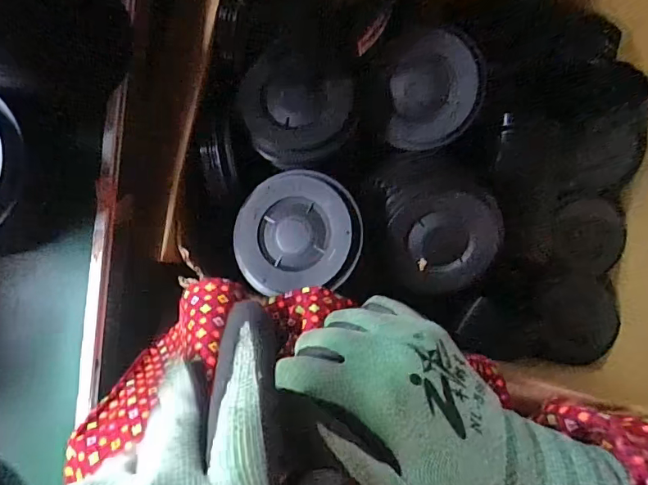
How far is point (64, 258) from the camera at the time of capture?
1.188 ft

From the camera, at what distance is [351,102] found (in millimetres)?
434

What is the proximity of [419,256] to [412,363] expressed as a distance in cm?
26.7

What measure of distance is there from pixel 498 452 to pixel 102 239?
1.035 feet

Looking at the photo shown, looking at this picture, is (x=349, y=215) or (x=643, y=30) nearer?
(x=349, y=215)

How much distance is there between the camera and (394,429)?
0.611 feet

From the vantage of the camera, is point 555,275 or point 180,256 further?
point 555,275

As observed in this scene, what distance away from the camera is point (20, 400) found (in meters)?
0.356

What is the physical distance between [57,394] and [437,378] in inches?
12.16

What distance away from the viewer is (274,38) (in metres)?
0.429

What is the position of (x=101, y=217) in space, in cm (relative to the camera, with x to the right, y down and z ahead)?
(-18.3, -2.1, 36.6)

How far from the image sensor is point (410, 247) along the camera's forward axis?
0.461m

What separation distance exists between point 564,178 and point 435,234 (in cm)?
34.9

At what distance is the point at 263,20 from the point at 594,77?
1.554 ft

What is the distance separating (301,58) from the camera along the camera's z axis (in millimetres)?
434

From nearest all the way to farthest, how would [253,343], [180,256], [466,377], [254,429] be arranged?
[254,429] < [253,343] < [466,377] < [180,256]

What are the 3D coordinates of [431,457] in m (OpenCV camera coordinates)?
(0.042, 0.085, 0.186)

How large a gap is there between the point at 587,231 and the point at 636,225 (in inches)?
2.47

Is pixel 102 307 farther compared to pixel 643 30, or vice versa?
pixel 643 30

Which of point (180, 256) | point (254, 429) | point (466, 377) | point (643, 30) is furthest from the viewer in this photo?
point (643, 30)

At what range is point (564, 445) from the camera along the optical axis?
0.722 ft

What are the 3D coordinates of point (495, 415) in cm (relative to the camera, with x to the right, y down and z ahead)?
(7.6, 7.8, 21.3)

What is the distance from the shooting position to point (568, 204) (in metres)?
0.697
